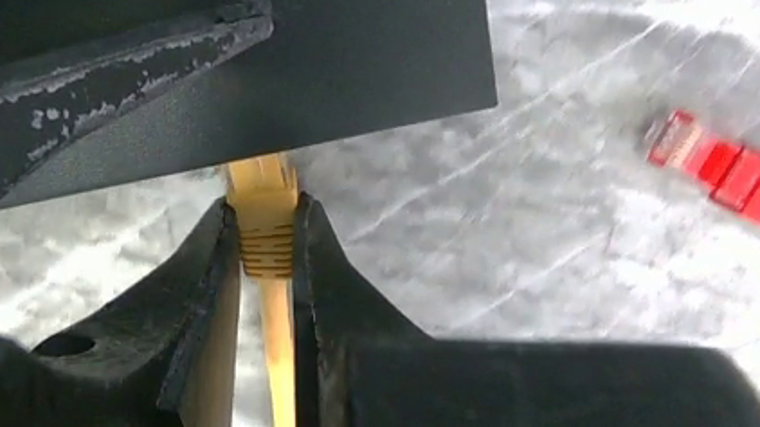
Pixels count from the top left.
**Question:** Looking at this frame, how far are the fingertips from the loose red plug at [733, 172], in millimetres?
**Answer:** Roughly 92 millimetres.

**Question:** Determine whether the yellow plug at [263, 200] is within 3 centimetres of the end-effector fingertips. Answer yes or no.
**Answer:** Yes

